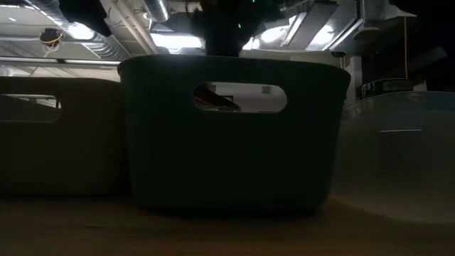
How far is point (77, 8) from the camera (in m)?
0.378
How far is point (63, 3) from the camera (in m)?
0.384
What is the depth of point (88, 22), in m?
0.379
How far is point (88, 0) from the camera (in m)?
0.324
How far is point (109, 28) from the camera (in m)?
0.387
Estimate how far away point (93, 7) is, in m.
0.328
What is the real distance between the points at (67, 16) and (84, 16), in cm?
3.7
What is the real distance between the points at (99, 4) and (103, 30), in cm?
5.9
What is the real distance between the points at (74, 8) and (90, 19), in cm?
3.0
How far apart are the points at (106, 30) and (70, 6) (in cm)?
6.9
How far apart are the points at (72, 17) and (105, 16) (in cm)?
9.8
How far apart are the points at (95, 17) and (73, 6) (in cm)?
3.6
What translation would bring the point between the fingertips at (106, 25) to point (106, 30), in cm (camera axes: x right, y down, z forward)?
-1.2, -0.2, 2.2
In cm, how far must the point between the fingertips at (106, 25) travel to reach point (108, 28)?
2.6
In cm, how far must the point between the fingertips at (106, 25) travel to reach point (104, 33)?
2.6
